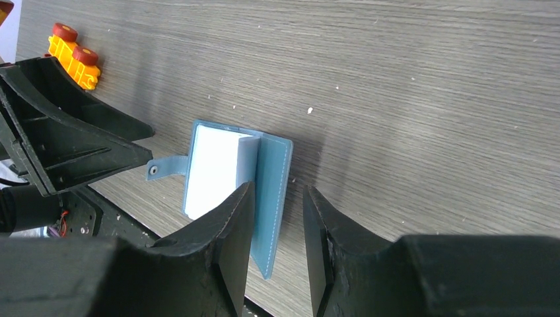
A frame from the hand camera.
point [204, 302] camera range (inches) = 2.5
point [244, 270] range from camera (inches) = 4.6
distance point [143, 75] to point [244, 270] (inches) = 12.2
measured depth of point [143, 75] (inches) = 13.5
depth reading for point [8, 187] (inches) = 14.9
closest to lens, point [219, 50] or point [125, 38] = point [219, 50]
